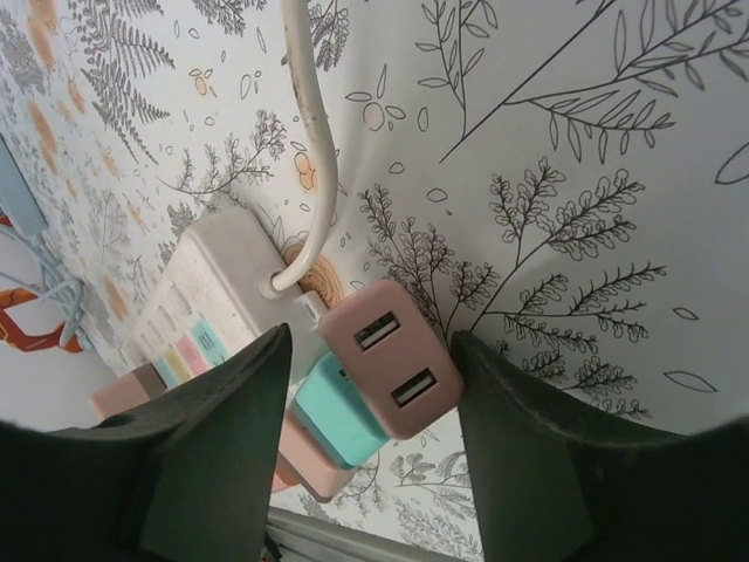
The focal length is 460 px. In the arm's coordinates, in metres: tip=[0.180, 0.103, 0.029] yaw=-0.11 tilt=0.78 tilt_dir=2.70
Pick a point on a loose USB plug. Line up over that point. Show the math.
Loose USB plug: pixel (386, 357)
Spot straight below the gripper: (410, 309)
Offset right in the picture ≈ 0.014 m (as if seen from straight overhead; perspective puts the point's pixel left of the landing spot)
Offset up in the picture ≈ 0.009 m (as if seen from straight overhead; perspective puts the point's pixel below the landing spot)
Picture right, in the arm's axes = (cos(yaw), sin(yaw)) = (cos(-0.11), sin(-0.11)) = (0.994, -0.110)
Picture up, in the arm's axes = (-sin(yaw), cos(yaw)) = (0.110, 0.994)
Move = offset right × picture right + offset up × picture up = 0.014 × (0.994, -0.110) + 0.009 × (0.110, 0.994) = (0.015, 0.007) m
New position = tip + move = (0.180, 0.103) + (0.015, 0.007) = (0.195, 0.110) m
Length of the move = √(0.015² + 0.007²) = 0.017 m
Already lined up (within 0.02 m)? 0.017 < 0.02, so yes
